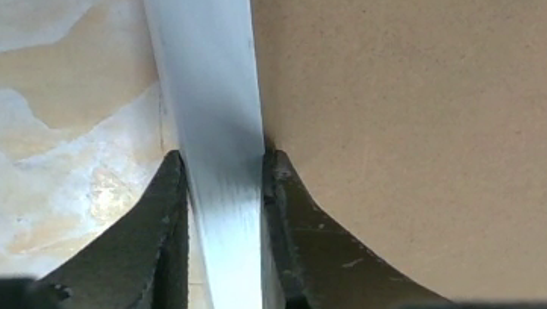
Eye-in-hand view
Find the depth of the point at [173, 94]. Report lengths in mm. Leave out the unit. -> 145
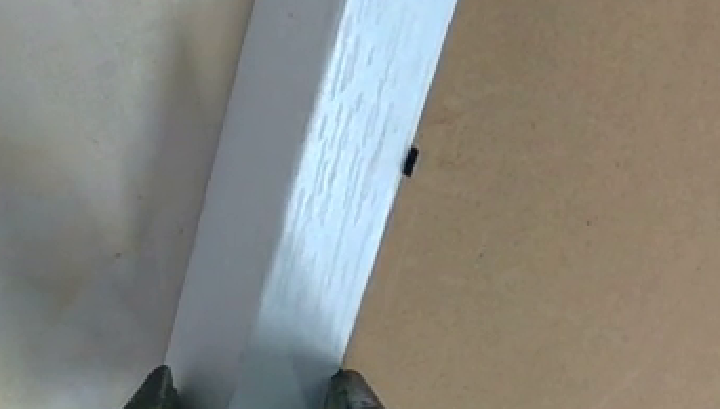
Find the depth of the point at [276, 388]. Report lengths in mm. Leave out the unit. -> 131
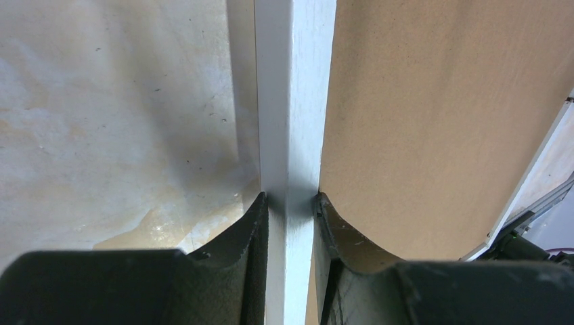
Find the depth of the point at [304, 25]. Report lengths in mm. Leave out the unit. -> 94
